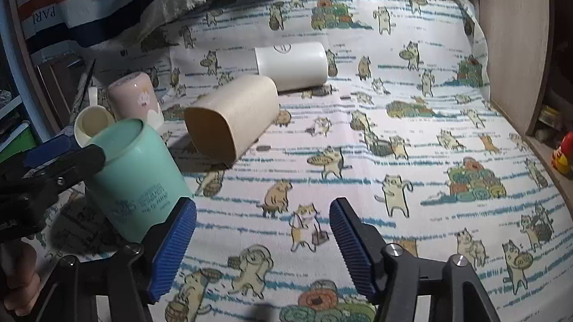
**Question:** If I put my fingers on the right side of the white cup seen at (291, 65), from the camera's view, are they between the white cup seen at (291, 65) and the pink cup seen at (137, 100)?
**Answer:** No

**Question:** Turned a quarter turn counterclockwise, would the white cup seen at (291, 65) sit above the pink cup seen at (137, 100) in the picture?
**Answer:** Yes

